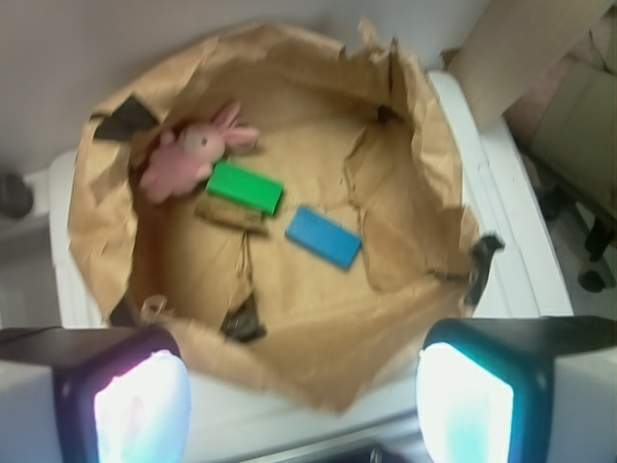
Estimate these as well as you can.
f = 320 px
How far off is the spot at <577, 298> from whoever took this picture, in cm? approximately 100.9 centimeters
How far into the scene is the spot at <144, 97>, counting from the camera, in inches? approximately 7.6 inches
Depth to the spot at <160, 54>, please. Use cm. approximately 23.0 centimeters
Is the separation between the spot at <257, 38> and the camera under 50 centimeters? yes
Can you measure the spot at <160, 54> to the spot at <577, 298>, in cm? approximately 131.1 centimeters
